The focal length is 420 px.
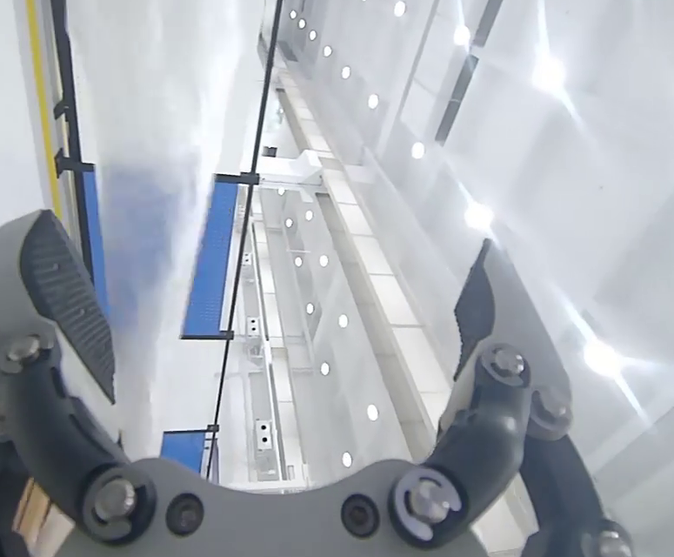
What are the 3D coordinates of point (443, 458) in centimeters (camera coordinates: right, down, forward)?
(1.7, 3.0, 7.6)

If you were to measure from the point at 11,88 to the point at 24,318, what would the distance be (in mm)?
2050

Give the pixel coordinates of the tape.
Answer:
[161, 111]

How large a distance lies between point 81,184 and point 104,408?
2655mm

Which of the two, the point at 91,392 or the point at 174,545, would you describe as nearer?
the point at 174,545

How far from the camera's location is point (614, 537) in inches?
2.99

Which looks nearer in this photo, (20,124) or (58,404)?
(58,404)

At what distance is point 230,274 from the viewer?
2.908m

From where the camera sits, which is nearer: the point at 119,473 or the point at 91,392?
the point at 119,473

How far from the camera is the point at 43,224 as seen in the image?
9.2 centimetres

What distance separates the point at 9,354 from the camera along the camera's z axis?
0.231 feet

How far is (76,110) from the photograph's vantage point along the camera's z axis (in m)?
1.949

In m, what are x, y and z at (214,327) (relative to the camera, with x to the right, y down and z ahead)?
(-0.941, 0.386, 3.197)

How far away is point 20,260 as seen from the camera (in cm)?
8.1

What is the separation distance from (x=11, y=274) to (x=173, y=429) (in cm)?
435.4

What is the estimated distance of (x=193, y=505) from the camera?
2.56 inches

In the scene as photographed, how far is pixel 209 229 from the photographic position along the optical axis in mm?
2617

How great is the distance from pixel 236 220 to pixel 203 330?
102.2 centimetres
